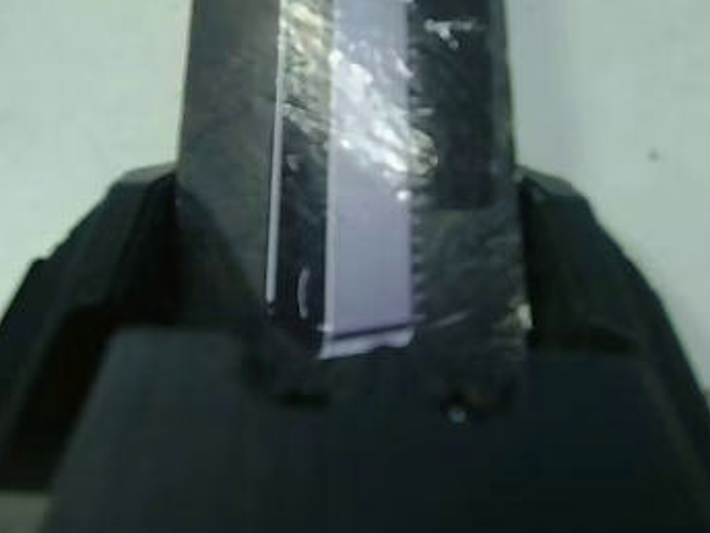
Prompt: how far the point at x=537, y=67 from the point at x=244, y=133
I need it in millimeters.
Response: ~70 millimeters

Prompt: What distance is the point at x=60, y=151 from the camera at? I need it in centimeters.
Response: ~13.4 centimeters

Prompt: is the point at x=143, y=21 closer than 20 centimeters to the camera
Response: Yep

